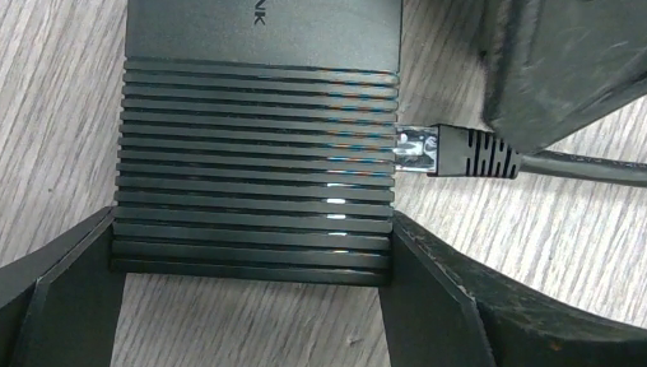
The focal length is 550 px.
Along the camera's viewing axis, the spot at pixel column 145, row 4 is 12 cm out.
Depth-wise, the spot at pixel column 460, row 37 exceeds the spot at pixel column 353, row 4 by 3 cm.
The camera depth at the spot at pixel column 1, row 252 is 15 cm.
The distance from the camera to the spot at pixel column 129, row 287 is 15 cm.
Between the spot at pixel column 231, row 252 and the spot at pixel column 608, row 161, the object deeper in the scene is the spot at pixel column 608, row 161.
